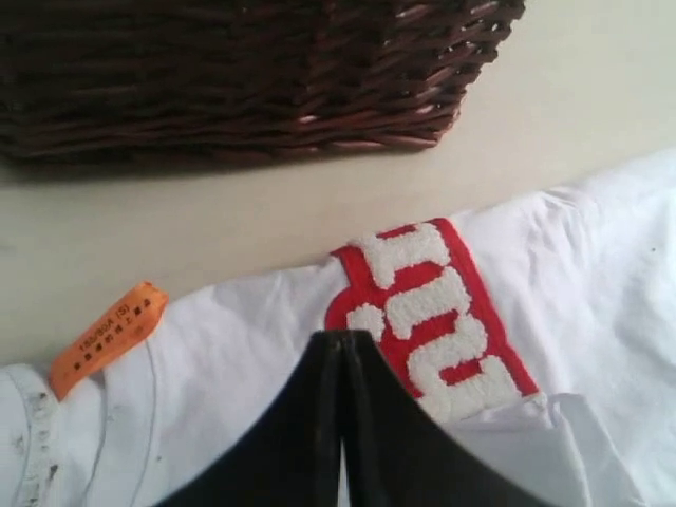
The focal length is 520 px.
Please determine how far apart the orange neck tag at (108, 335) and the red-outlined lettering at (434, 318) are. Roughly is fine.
15 cm
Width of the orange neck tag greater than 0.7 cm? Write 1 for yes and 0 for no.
1
